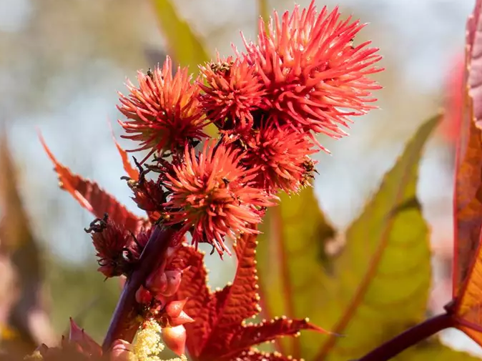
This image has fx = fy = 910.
(1) What's the straight distance from the red flower cluster at (x=247, y=121) over to point (x=209, y=295) (cm)?
Solution: 6.1
(2) how far away is the green leaf at (x=171, y=19) from the camera in this shot
(in cm)
Solution: 32.3
(3) What's the z-distance of the palmate leaf at (x=478, y=114) from the camera (cm)?
Solution: 28.2
(4) What's the range from the camera to the red spiky seed pod at (x=315, y=71) (cm)?
Solution: 22.3
(5) In the actual world, the green leaf at (x=171, y=19) is how far from point (x=342, y=292) (cm)?
Solution: 11.5
(6) Quick one: depth of the red flower cluster at (x=247, y=121) (cm)?
Solution: 21.9
(7) In three-dimensional space, how far apart are the red spiky seed pod at (x=315, y=71) and the palmate leaf at (x=478, y=114) (cm)?
Solution: 8.4
(8) What's the z-distance of point (x=149, y=274) from the camera (cm)?
Solution: 21.5
